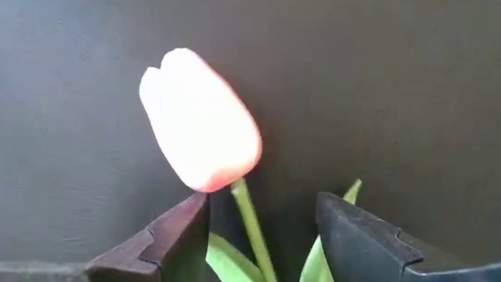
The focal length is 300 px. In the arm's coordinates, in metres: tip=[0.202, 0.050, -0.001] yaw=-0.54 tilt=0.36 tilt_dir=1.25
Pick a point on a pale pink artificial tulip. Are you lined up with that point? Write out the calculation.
Pale pink artificial tulip: pixel (203, 121)
Spot straight below the gripper: (267, 202)
Offset right in the picture ≈ -0.020 m
Offset up in the picture ≈ 0.029 m
Picture right, in the arm's axes = (cos(yaw), sin(yaw)) = (cos(-0.54), sin(-0.54)) = (0.858, -0.514)
Picture up, in the arm's axes = (-sin(yaw), cos(yaw)) = (0.514, 0.858)
Move = offset right * picture right + offset up * picture up = -0.020 * (0.858, -0.514) + 0.029 * (0.514, 0.858) = (-0.002, 0.035) m
New position = tip + move = (0.202, 0.050) + (-0.002, 0.035) = (0.200, 0.085) m
Length of the move = sqrt((-0.002)^2 + 0.035^2) = 0.035 m
Lined up (within 0.02 m)? 0.035 >= 0.02, so no
